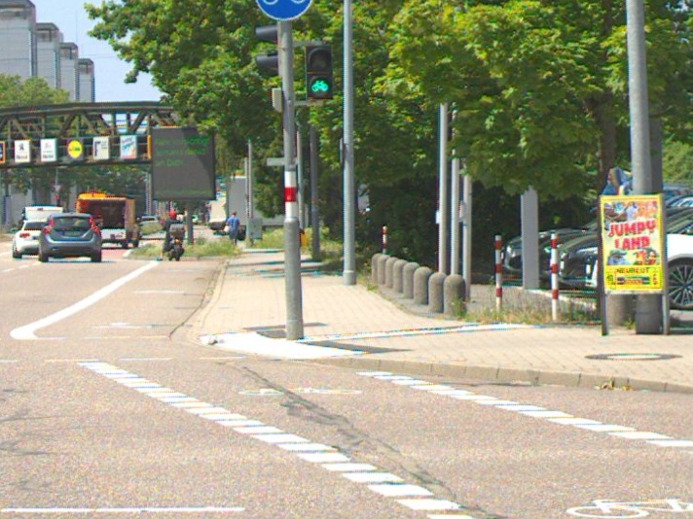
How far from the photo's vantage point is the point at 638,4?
112 ft

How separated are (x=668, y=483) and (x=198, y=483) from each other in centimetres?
229

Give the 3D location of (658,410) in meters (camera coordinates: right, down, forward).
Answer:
(2.01, 0.97, 21.56)

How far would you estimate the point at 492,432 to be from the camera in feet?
64.6

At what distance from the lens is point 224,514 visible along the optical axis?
14819 mm

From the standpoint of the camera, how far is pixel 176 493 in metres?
15.9

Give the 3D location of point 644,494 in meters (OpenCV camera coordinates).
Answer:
(1.39, 1.09, 15.65)

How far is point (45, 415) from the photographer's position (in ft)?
71.4

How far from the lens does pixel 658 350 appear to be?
91.0ft

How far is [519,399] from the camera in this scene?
2319 centimetres

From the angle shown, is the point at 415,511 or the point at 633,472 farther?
the point at 633,472

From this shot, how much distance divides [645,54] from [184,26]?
3553cm

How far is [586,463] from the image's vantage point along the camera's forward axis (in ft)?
56.8

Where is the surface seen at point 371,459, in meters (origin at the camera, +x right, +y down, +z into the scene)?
(0.13, 1.05, 17.75)

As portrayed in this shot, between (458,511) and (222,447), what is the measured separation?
3961 mm

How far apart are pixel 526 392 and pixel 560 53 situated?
867cm

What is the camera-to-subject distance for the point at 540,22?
32311 mm

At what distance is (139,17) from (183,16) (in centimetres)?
1168

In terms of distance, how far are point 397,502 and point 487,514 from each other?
2.00ft
